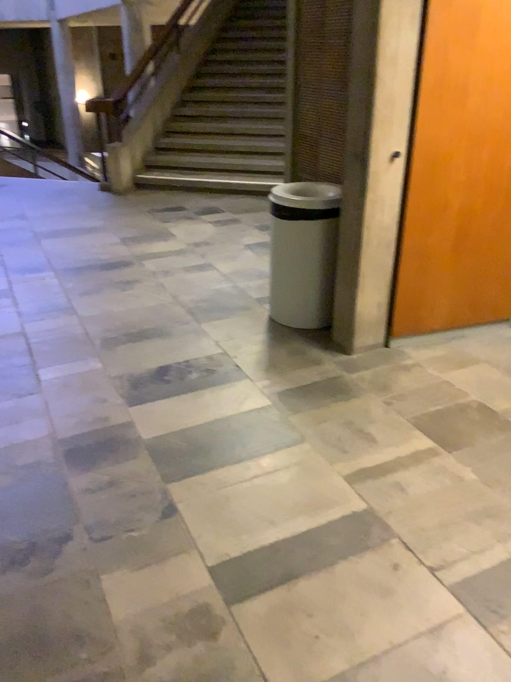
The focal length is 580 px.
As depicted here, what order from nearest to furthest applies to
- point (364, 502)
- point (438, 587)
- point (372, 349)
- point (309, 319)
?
1. point (438, 587)
2. point (364, 502)
3. point (372, 349)
4. point (309, 319)

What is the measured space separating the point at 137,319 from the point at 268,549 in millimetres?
1893

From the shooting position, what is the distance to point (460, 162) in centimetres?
268

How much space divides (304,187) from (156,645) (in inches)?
100

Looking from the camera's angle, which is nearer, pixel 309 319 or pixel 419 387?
pixel 419 387

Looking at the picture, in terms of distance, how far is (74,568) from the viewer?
5.82 feet

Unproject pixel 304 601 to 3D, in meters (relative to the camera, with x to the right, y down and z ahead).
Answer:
(0.14, 0.74, 1.67)

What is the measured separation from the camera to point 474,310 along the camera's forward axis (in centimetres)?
309

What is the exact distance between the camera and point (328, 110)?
3416 millimetres

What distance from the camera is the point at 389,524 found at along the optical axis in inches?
76.4

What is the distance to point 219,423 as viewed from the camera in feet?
8.11

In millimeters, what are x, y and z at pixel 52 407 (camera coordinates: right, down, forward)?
(-901, 291, 2575)

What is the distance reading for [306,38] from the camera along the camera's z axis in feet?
11.0

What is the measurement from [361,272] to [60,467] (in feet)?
5.27

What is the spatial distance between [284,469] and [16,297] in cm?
236

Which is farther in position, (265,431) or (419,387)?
(419,387)

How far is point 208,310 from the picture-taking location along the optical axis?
3.51 meters

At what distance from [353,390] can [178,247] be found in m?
2.39

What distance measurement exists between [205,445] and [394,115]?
162 centimetres

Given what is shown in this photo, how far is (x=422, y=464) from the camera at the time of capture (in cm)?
223

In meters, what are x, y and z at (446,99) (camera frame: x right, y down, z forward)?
(0.84, -1.06, 2.53)

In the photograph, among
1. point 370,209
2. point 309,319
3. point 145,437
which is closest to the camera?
point 145,437

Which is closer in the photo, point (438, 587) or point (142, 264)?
point (438, 587)
